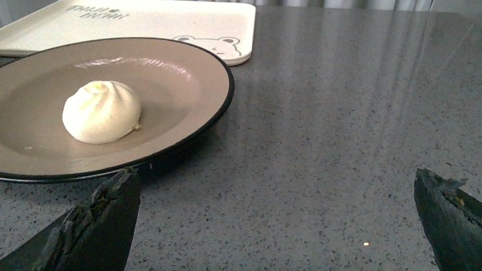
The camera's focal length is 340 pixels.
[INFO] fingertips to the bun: 18.6 centimeters
